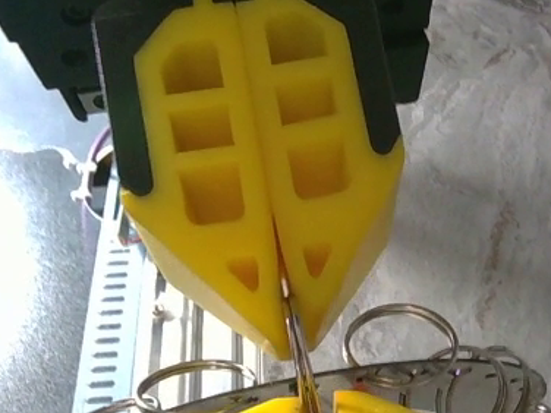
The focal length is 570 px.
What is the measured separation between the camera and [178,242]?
3.89 inches

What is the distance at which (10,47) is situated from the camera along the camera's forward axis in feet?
2.06

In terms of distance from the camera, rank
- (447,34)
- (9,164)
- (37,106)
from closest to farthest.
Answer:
1. (9,164)
2. (37,106)
3. (447,34)

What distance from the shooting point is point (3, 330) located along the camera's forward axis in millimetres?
441

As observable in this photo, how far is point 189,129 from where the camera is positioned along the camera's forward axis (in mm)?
105

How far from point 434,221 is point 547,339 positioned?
0.418 ft

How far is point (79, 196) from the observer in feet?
1.66

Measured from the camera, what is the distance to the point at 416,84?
0.535 feet

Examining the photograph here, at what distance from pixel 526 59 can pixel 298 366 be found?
0.59m

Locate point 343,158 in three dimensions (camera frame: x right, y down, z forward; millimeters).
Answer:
(12, -9, 102)

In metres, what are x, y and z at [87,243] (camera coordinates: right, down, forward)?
(-0.154, 0.031, 0.482)

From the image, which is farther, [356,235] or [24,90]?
[24,90]

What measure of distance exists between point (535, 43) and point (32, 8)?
0.61 m

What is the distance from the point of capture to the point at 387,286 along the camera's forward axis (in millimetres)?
445

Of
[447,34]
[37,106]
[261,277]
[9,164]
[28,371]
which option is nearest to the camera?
[261,277]

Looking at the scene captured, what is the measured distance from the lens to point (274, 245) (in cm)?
9.9

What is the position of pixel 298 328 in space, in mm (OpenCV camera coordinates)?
(4, 21, 97)

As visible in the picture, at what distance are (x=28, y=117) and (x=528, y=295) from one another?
18.90 inches

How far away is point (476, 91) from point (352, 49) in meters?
0.51

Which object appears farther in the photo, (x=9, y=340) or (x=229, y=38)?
(x=9, y=340)

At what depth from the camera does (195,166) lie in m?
0.10

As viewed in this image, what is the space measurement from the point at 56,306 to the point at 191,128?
1.277ft
